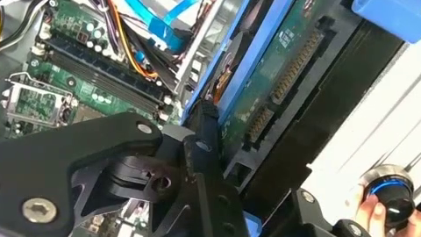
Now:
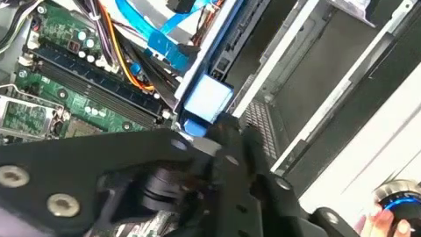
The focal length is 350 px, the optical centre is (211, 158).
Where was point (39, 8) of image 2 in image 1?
[50, 1]
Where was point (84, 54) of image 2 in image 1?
[92, 44]
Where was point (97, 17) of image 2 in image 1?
[105, 8]
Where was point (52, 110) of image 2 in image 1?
[61, 97]
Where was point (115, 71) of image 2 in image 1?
[120, 59]
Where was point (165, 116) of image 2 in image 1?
[166, 102]
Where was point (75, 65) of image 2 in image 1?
[84, 54]
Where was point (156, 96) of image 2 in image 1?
[158, 83]
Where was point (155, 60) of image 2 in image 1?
[158, 49]
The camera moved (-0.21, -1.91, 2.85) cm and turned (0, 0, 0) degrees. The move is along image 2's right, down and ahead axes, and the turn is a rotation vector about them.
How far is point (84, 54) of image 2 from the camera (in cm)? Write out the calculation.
Match in image 1: (92, 44)
Lens distortion: small
Without the rotation = (92, 44) rotated by (0, 0, 0) degrees = (92, 44)
Shift in y = 44 − 54 = -10 px
Pixels from centre = 44 − 158 = -114 px
Depth = (focal length × move down − pixels from centre × move ahead) / shift = (350 × (-1.91) − (-114) × 2.85) / (-10) = (-668.5 − (-324.9)) / (-10) = -343.6 / (-10) = 34.4 cm
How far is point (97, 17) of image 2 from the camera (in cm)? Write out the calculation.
Match in image 1: (105, 8)
Lens distortion: small
Without the rotation = (105, 8) rotated by (0, 0, 0) degrees = (105, 8)
Shift in y = 8 − 17 = -9 px, too small to triangulate
Depth by eye ≈ 27.5 cm
